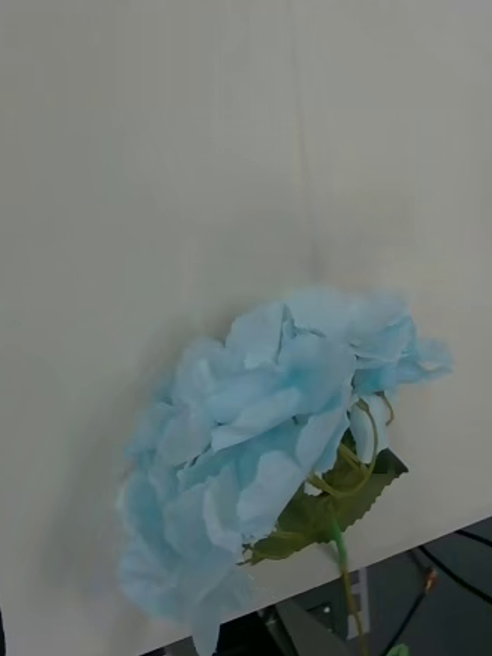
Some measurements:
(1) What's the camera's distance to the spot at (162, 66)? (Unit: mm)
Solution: about 255 millimetres
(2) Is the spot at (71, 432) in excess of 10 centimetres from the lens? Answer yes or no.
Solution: yes
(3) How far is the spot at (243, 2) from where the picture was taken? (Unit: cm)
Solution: about 26.5 centimetres
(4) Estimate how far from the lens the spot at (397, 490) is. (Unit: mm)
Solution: about 329 millimetres
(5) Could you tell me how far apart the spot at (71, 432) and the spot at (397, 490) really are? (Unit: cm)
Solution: about 18.1 centimetres
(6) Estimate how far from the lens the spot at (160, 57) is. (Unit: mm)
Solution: about 255 millimetres
